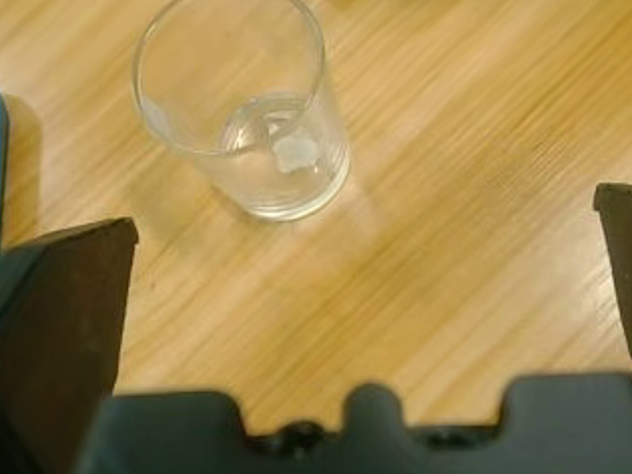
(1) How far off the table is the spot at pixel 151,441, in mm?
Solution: Its height is 213 mm.
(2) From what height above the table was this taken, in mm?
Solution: It's 266 mm up.
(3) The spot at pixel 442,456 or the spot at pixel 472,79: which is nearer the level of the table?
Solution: It's the spot at pixel 472,79.
